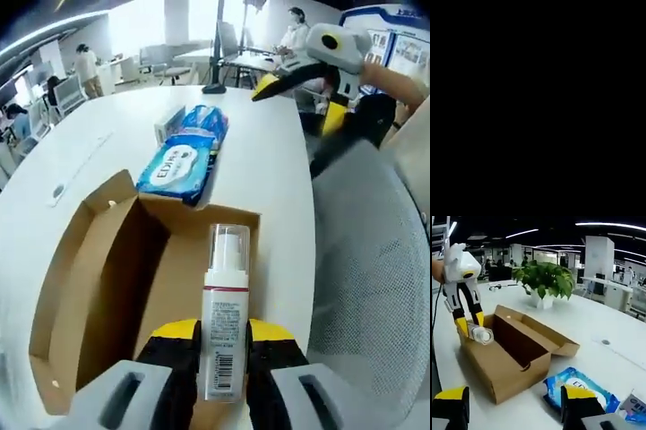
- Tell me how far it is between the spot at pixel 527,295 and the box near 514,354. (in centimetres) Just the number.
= 77.0
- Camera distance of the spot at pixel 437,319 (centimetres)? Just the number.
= 61.4
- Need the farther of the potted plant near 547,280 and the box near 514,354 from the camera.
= potted plant
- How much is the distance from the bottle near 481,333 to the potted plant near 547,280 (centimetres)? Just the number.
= 56.3
